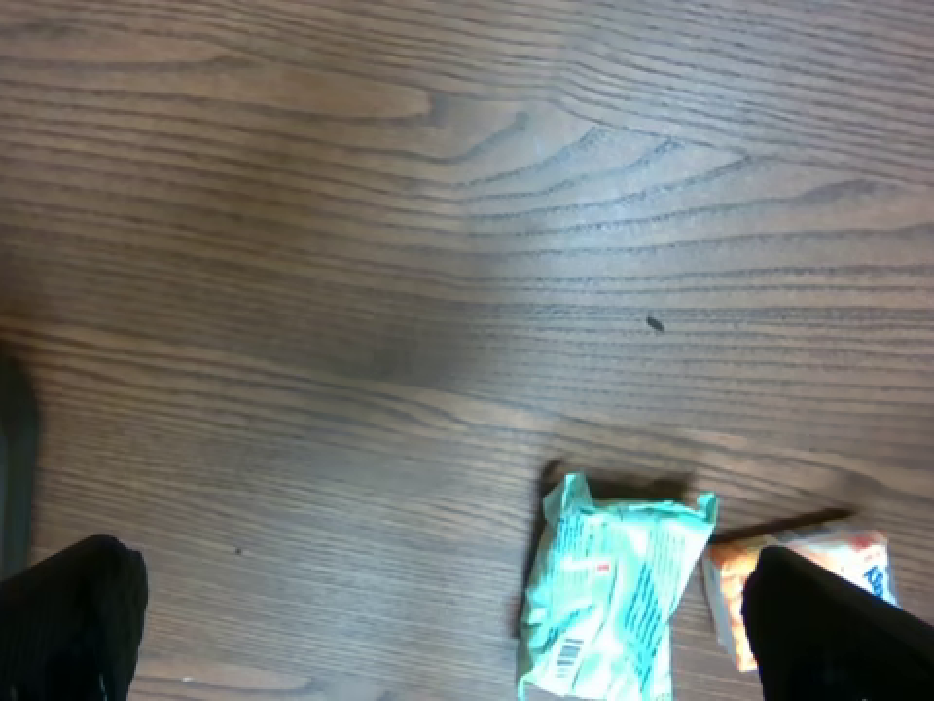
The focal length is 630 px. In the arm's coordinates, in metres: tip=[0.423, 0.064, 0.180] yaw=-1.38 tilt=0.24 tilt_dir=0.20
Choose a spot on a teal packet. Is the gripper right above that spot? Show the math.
Teal packet: at (619, 552)
Spot straight below the gripper: (437, 340)
Gap right in the image ≈ 0.079 m
Gap up in the image ≈ -0.087 m
Image right, in the arm's axes = (cos(yaw), sin(yaw)) = (cos(-1.38), sin(-1.38)) = (0.190, -0.982)
Image up, in the arm's axes = (-sin(yaw), cos(yaw)) = (0.982, 0.190)
Move = gap right × image right + gap up × image up = 0.079 × (0.190, -0.982) + (-0.087) × (0.982, 0.190) = (-0.070, -0.094) m
Goal = tip + move = (0.423, 0.064) + (-0.070, -0.094) = (0.353, -0.030) m
Distance to move = √((-0.070)² + (-0.094)²) = 0.117 m
Lined up (within 0.02 m)? 0.117 ≥ 0.02, so no
